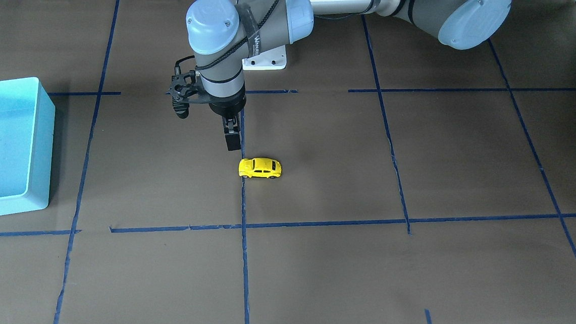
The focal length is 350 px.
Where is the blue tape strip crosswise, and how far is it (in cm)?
(528, 219), 87.5 cm
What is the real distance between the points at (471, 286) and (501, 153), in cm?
39.1
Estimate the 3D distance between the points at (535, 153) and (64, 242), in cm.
123.3
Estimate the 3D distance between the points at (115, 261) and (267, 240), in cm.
34.5
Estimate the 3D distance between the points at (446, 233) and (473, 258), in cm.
8.0
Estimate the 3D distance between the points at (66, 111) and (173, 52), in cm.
34.4
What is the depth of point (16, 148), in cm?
88.6
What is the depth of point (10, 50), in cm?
101.9
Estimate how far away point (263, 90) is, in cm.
100.4
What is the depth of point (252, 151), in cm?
91.9
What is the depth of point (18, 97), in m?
0.906
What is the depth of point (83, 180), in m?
0.859
